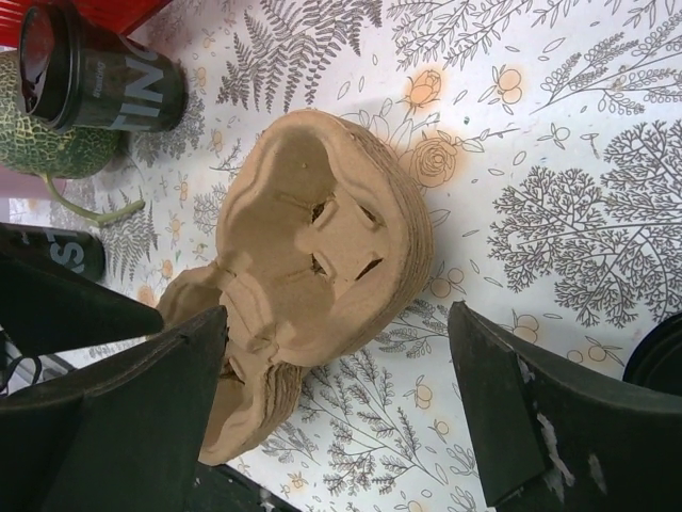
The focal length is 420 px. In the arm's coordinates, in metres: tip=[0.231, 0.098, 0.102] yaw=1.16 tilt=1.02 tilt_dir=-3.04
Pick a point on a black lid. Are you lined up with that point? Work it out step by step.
Black lid: at (654, 365)
Where the gripper would land if it went straight down: (383, 305)
Offset right in the picture ≈ 0.090 m
Offset up in the picture ≈ -0.016 m
Picture right, in the arm's axes = (cos(yaw), sin(yaw)) = (cos(1.16), sin(1.16)) = (0.399, 0.917)
Picture up, in the arm's axes = (-sin(yaw), cos(yaw)) = (-0.917, 0.399)
Move = offset right × picture right + offset up × picture up = 0.090 × (0.399, 0.917) + (-0.016) × (-0.917, 0.399) = (0.051, 0.076) m
Goal = tip + move = (0.231, 0.098) + (0.051, 0.076) = (0.282, 0.174) m
Length of the move = √(0.051² + 0.076²) = 0.092 m
Lined up (within 0.02 m)? 0.092 ≥ 0.02, so no
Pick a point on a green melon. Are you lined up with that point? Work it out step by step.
Green melon: at (77, 154)
Where the gripper would land if it went straight down: (383, 305)
Offset right in the picture ≈ -0.329 m
Offset up in the picture ≈ 0.107 m
Picture right, in the arm's axes = (cos(yaw), sin(yaw)) = (cos(1.16), sin(1.16)) = (0.399, 0.917)
Picture up, in the arm's axes = (-sin(yaw), cos(yaw)) = (-0.917, 0.399)
Move = offset right × picture right + offset up × picture up = -0.329 × (0.399, 0.917) + 0.107 × (-0.917, 0.399) = (-0.229, -0.259) m
Goal = tip + move = (0.231, 0.098) + (-0.229, -0.259) = (0.002, -0.161) m
Length of the move = √((-0.229)² + (-0.259)²) = 0.346 m
Lined up (within 0.02 m)? 0.346 ≥ 0.02, so no
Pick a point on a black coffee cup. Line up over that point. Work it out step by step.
Black coffee cup: at (91, 77)
Where the gripper would land if it went straight down: (383, 305)
Offset right in the picture ≈ -0.224 m
Offset up in the picture ≈ 0.141 m
Picture right, in the arm's axes = (cos(yaw), sin(yaw)) = (cos(1.16), sin(1.16)) = (0.399, 0.917)
Picture up, in the arm's axes = (-sin(yaw), cos(yaw)) = (-0.917, 0.399)
Move = offset right × picture right + offset up × picture up = -0.224 × (0.399, 0.917) + 0.141 × (-0.917, 0.399) = (-0.219, -0.149) m
Goal = tip + move = (0.231, 0.098) + (-0.219, -0.149) = (0.012, -0.051) m
Length of the move = √((-0.219)² + (-0.149)²) = 0.265 m
Lined up before the move (within 0.02 m)? 0.265 ≥ 0.02, so no
